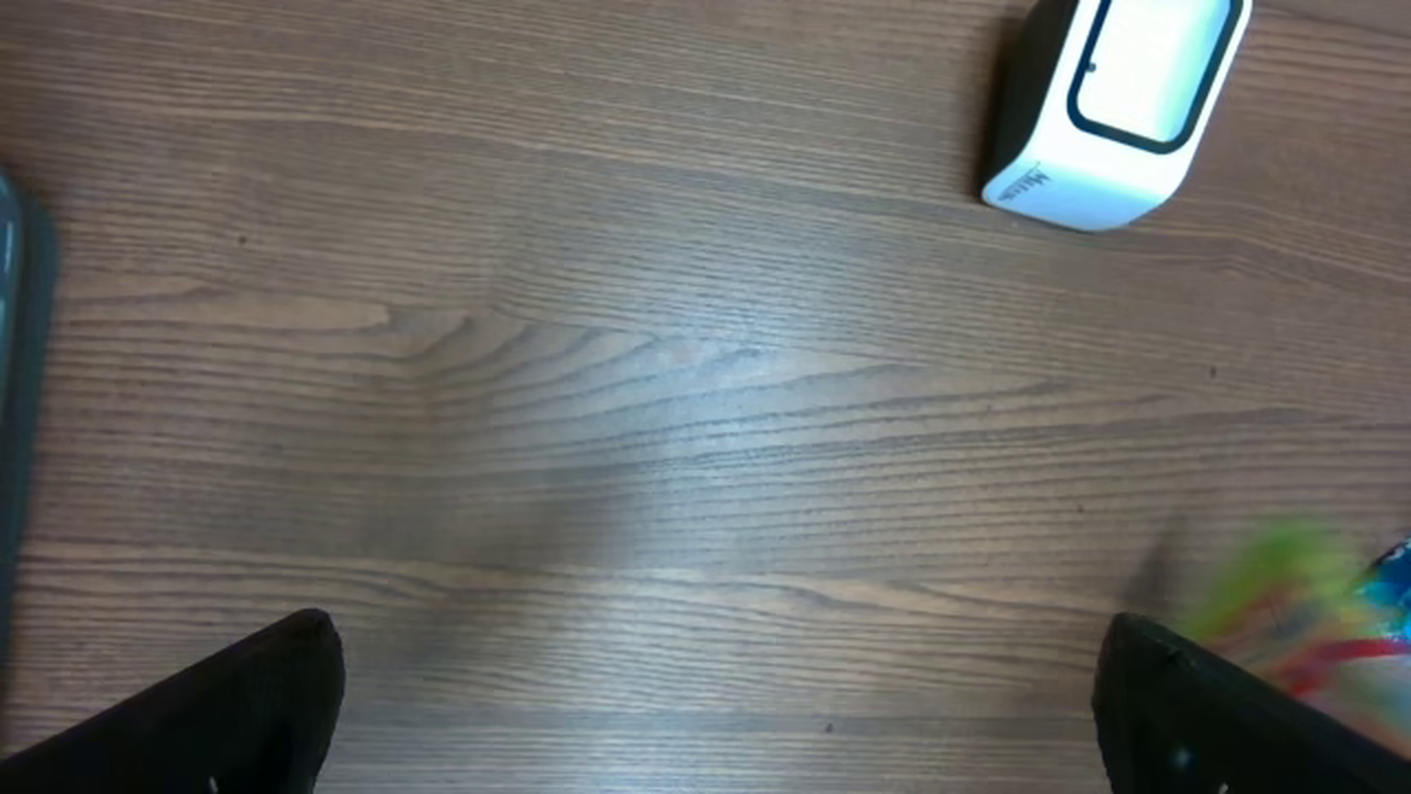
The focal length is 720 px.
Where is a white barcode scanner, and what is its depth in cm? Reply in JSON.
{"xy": [1118, 62], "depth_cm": 34.3}
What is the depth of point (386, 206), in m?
0.351
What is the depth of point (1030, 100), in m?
0.367
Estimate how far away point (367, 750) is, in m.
0.340
